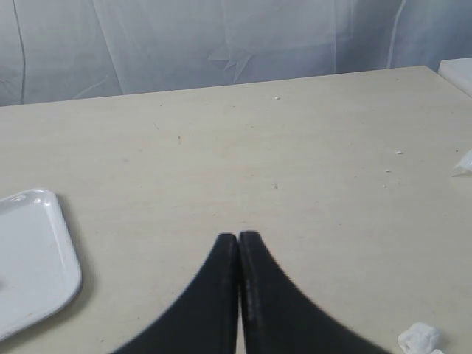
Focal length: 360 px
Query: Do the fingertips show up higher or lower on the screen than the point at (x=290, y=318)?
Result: In the image, the fingertips appear higher than the point at (x=290, y=318).
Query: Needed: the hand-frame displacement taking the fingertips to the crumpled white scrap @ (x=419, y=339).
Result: 12.5 cm to the right, 12.7 cm down and 8.9 cm forward in the gripper frame.
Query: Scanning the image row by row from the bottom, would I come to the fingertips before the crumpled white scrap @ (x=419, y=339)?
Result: No.
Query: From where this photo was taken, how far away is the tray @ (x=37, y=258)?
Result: Depth: 35.2 cm.
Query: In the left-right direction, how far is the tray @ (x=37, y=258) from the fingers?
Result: Maybe 18.8 cm to the left.
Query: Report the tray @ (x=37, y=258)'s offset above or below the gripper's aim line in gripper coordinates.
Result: For the arm to point straight at the tray @ (x=37, y=258), its up/down shift in the gripper's frame is 13.7 cm down.
